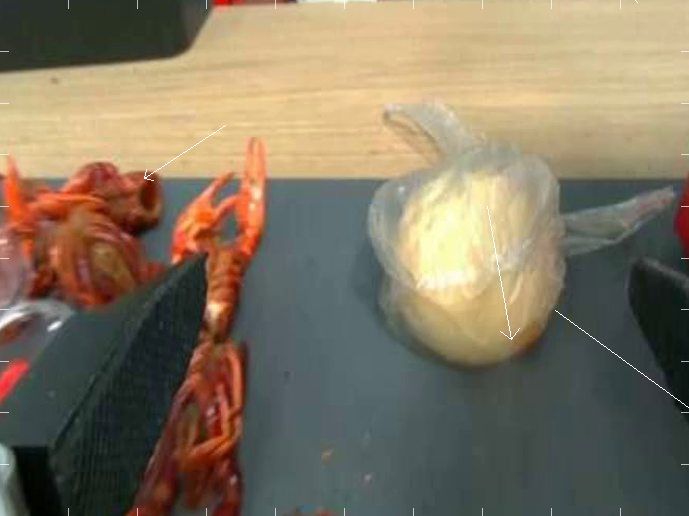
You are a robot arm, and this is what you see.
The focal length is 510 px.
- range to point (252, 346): 0.26 metres
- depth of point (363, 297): 0.28 metres
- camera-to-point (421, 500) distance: 0.20 metres
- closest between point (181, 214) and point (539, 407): point (539, 407)
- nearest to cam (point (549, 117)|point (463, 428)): point (463, 428)
